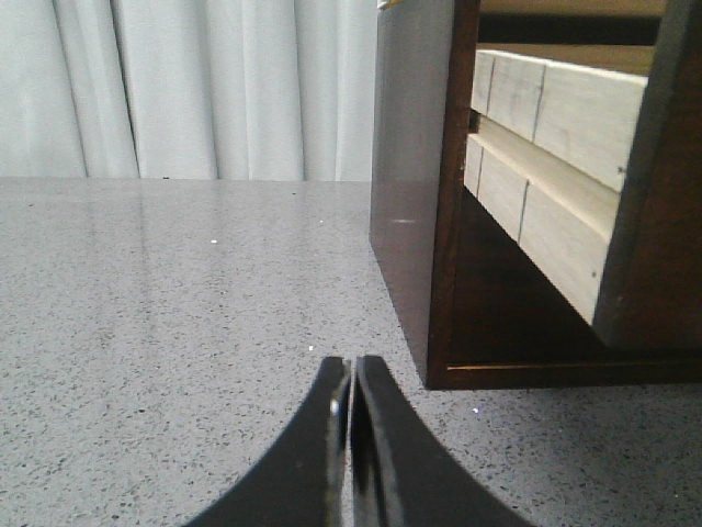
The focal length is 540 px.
sensor-to-point (105, 355) distance	32.6 centimetres.
camera depth of point (404, 418)	8.6 centimetres.
point (599, 421)/point (65, 137) farther from lens	Point (65, 137).
d(point (599, 421), point (374, 379))	22.5 centimetres.
true distance point (269, 248) to point (404, 418)	42.7 centimetres.
